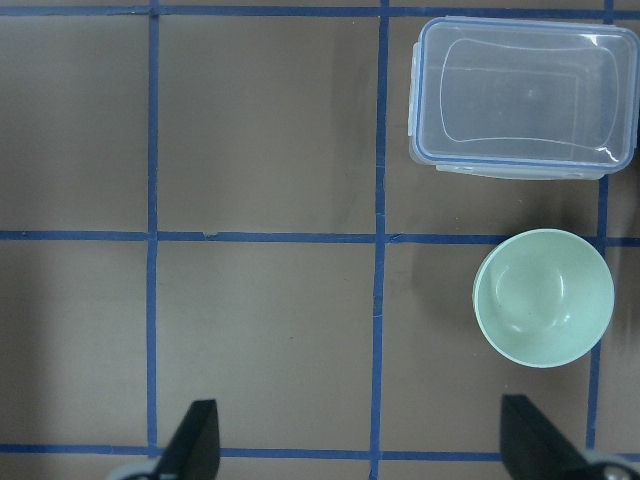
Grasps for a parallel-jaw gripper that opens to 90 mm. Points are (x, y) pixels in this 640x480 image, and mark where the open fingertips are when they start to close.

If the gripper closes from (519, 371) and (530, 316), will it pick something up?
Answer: Yes

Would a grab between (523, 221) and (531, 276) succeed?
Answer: Yes

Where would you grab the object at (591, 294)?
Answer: [[536, 282], [558, 222]]

